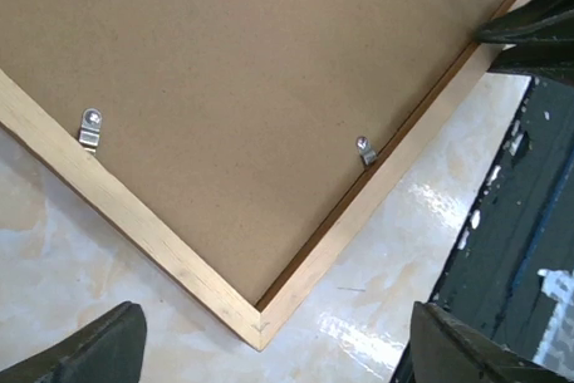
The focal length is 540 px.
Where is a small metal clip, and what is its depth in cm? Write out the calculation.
Location: (93, 117)
Edge pixels: (86, 148), (95, 109)
Size in the image = √((95 - 86)² + (148 - 109)²) = 40 px
True size ≈ 1.7 cm
Depth = focal length · true size / size in the image = 540 · 1.7 / 40 = 22.9 cm
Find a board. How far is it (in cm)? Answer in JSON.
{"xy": [248, 57], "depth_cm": 25.9}
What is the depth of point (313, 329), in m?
0.310
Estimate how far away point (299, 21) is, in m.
0.271
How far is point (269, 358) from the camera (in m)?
0.299
